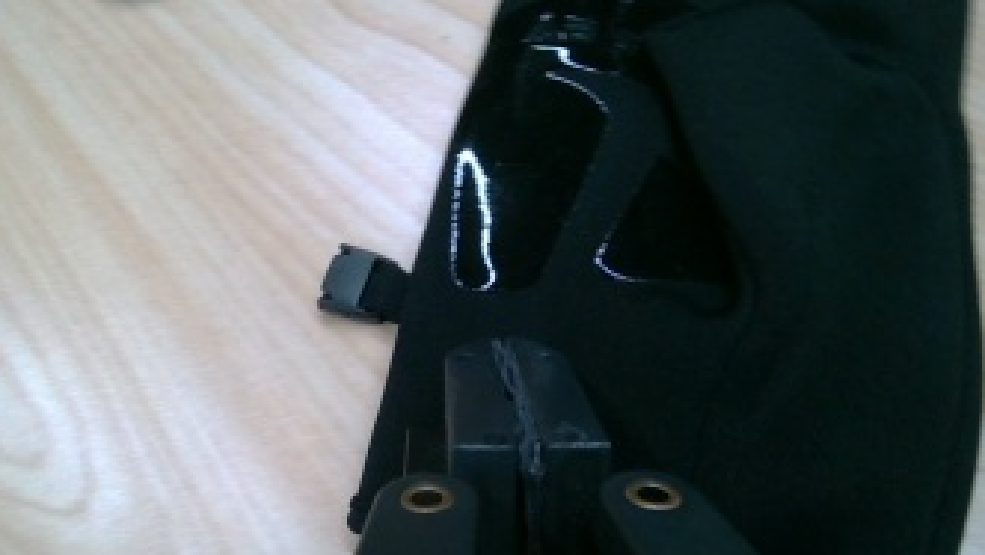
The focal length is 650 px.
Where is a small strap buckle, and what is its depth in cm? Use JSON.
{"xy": [357, 286], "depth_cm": 12.5}
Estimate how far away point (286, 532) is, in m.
0.114
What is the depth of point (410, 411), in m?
0.103
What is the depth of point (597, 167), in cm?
12.6
